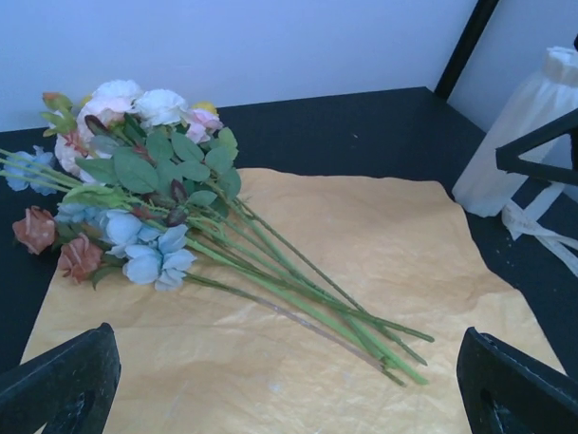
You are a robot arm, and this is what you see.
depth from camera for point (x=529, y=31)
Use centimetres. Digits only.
73.8
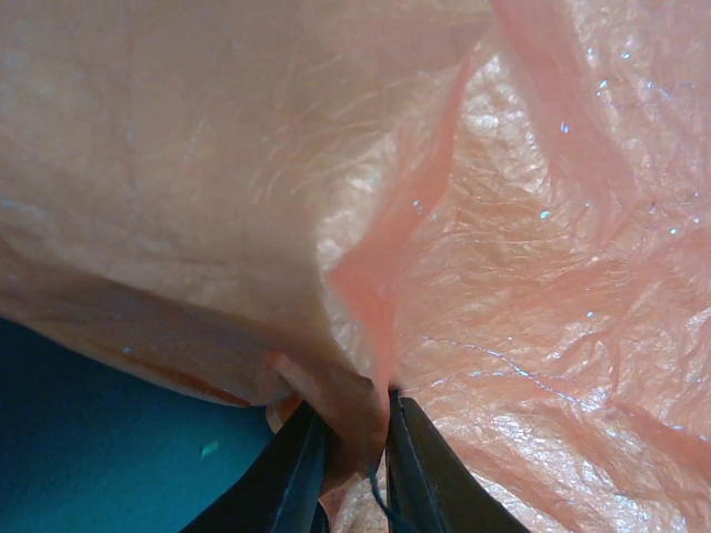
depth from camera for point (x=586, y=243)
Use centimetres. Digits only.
16.8
